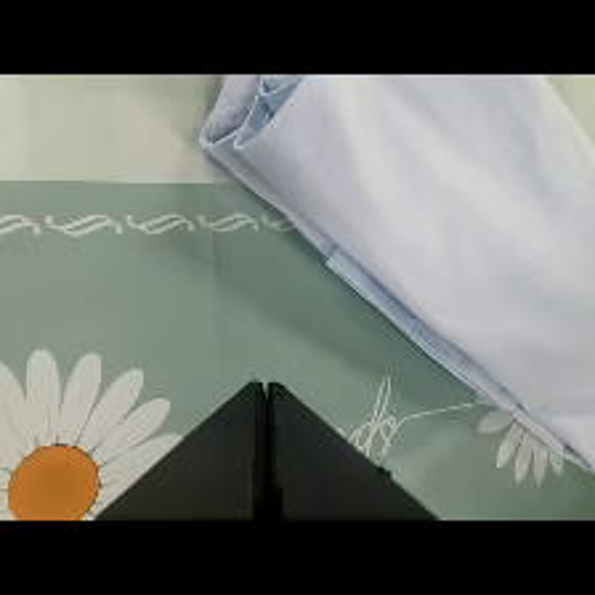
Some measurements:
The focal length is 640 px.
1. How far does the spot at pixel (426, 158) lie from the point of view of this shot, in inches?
14.1 in.
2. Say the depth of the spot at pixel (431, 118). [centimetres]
35.8 cm.
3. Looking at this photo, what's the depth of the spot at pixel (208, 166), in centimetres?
30.1 cm.
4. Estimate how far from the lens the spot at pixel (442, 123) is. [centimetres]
36.1 cm.
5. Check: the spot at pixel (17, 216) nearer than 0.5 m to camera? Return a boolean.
True
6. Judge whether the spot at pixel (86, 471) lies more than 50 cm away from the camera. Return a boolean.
False
